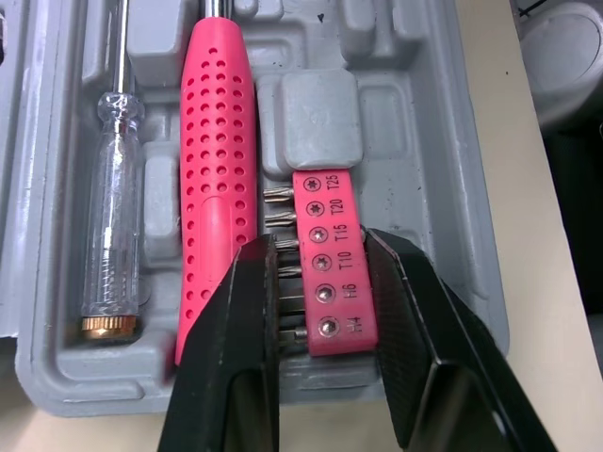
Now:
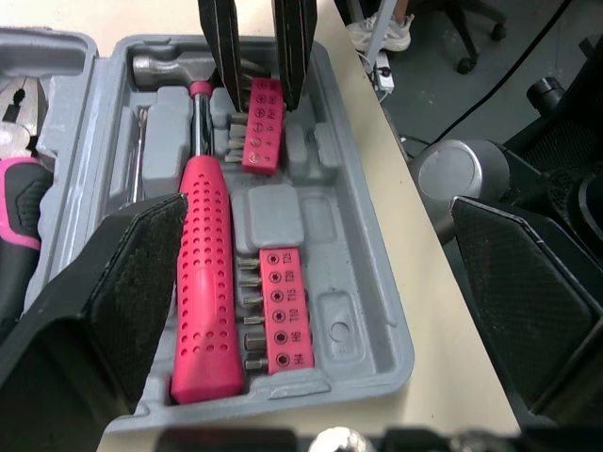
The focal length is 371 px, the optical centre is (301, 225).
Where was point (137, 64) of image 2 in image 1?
out of view
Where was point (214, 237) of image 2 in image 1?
[230, 150]
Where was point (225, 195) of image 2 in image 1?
[248, 82]
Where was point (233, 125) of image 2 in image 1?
out of view
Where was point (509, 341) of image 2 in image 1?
on the gripper
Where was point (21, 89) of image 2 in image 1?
out of view
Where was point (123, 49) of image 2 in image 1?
out of view
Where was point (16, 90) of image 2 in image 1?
out of view
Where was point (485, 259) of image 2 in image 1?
on the gripper
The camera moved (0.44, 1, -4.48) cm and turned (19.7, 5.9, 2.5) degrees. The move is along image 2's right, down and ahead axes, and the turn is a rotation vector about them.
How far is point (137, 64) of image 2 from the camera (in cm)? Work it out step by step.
Match in image 1: out of view, so can't triangulate
Estimated depth ~ 19.1 cm
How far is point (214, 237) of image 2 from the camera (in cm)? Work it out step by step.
Match in image 1: (230, 150)
Lens distortion: small
Without the rotation = (230, 150) rotated by (-19.7, -5.9, -2.5) degrees = (189, 283)
Parallax in y = 283 - 237 = 46 px
Pixels from centre = 283 - 225 = 58 px
Depth = (focal length * move down - pixels from centre * move ahead) / parallax = (371 * 1 - 58 * (-4.48)) / 46 = (371 - (-259.84)) / 46 = 630.84 / 46 = 13.7 cm
